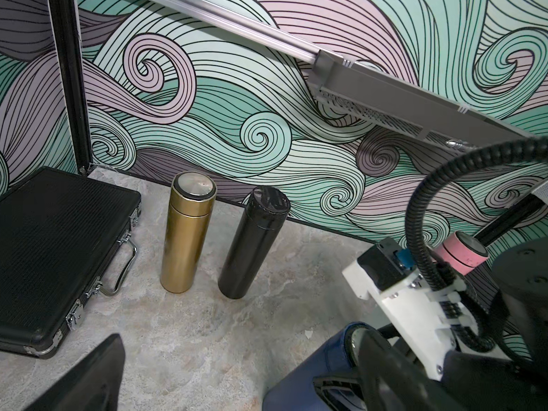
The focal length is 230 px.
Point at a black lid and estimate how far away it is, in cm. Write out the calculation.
Pixel: (268, 208)
Opposite edges: (248, 201), (287, 214)
Size in pixels = sqrt((287 - 248)**2 + (214 - 201)**2) = 41 px
Real size ~ 5.8 cm
Depth = focal length * real size / size in pixels = 230 * 5.8 / 41 = 32.5 cm
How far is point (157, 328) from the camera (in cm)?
39.1
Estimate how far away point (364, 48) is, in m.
0.477
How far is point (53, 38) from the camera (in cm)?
45.8
